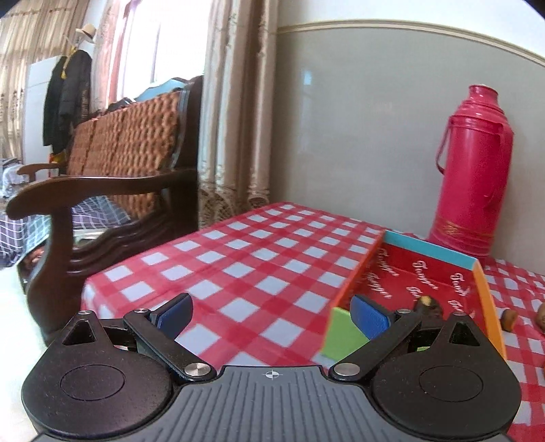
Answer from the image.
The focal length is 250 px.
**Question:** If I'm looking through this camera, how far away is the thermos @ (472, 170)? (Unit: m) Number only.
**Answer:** 0.336

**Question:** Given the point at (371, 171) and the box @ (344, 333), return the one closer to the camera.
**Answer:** box @ (344, 333)

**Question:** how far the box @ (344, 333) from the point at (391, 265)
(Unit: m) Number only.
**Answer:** 0.234

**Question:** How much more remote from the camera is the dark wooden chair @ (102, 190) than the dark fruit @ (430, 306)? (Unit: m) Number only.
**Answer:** 0.277

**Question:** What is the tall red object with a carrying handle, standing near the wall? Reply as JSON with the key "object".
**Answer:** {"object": "thermos"}

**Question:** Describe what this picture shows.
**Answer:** A black gripper reaches over a table with a red and white checked cloth, where an open multicoloured box, a tall red flask and some small round items sit, with a dark wooden armchair beside the table.

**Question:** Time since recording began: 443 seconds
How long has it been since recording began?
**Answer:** It has been 443 seconds since recording began.

